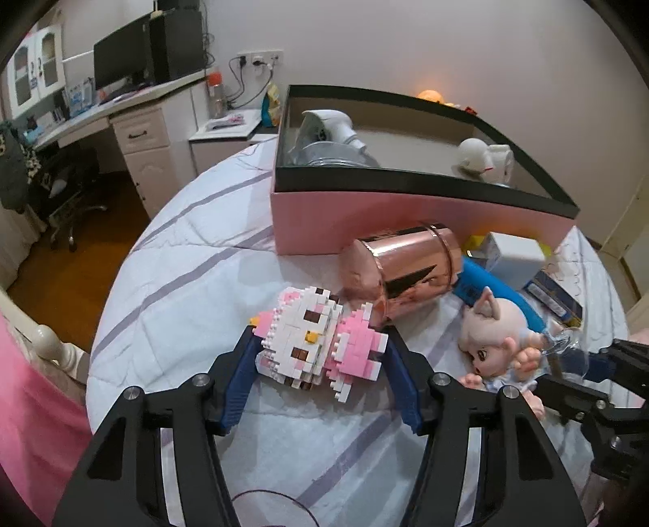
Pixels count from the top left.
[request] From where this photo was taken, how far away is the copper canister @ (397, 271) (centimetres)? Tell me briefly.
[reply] Relative to the camera, the copper canister @ (397, 271) sits at a depth of 10.0 centimetres.
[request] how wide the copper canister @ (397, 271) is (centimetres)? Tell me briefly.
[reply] A grasp on the copper canister @ (397, 271) requires a jaw opening of about 3.8 centimetres.
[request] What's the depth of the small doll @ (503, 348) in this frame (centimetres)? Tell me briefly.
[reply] The depth of the small doll @ (503, 348) is 8.9 centimetres.
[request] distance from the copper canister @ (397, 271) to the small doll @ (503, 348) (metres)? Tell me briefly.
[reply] As the crow flies, the copper canister @ (397, 271) to the small doll @ (503, 348) is 0.067 metres.
